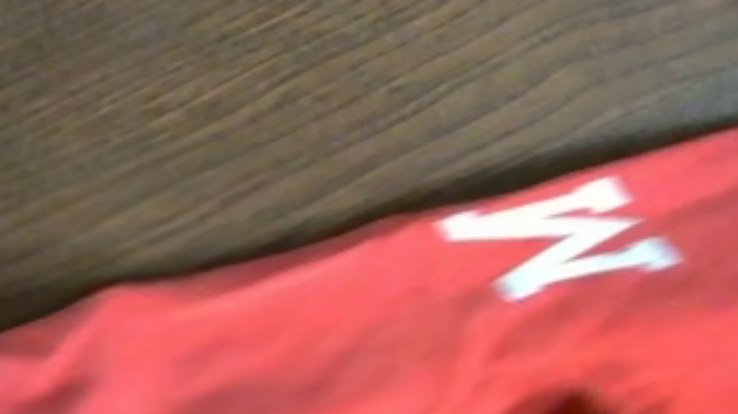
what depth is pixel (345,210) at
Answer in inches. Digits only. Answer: 8.3
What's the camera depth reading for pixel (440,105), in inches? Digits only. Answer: 8.2
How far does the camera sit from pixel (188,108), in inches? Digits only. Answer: 8.2
